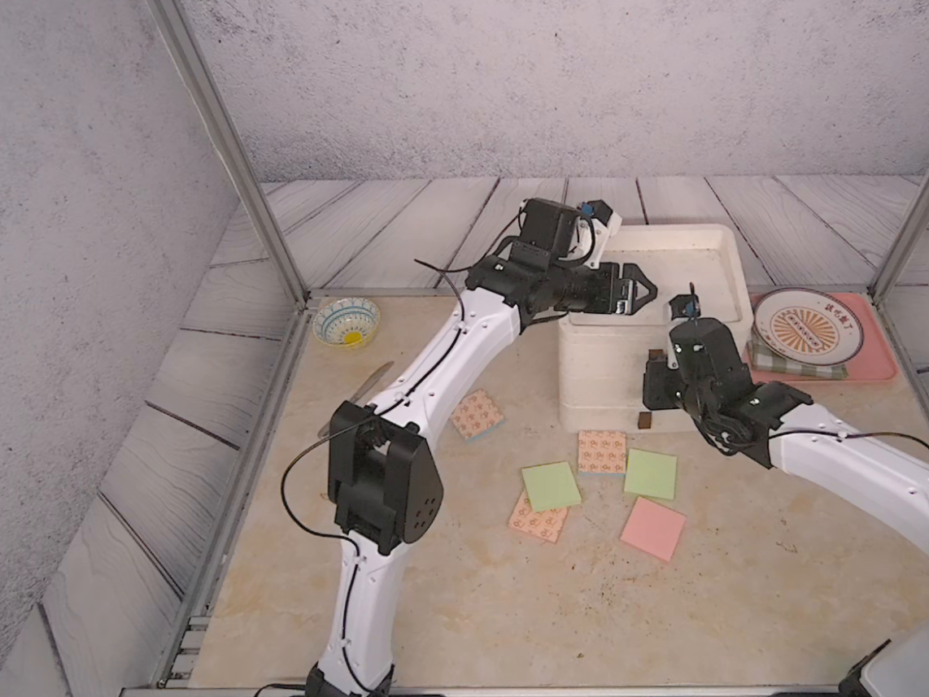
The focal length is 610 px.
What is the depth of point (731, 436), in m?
0.624
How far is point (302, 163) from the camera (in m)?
1.059
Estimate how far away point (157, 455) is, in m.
0.839
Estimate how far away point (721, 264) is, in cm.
94.1
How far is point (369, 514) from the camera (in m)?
0.566
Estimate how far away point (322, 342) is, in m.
1.111
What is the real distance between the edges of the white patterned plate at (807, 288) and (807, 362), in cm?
16.1
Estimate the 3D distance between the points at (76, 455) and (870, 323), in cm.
125.0
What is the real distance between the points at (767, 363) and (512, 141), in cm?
59.2
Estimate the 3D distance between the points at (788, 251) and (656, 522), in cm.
61.6
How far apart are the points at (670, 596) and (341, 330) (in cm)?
74.8
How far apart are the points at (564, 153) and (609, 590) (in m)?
0.702
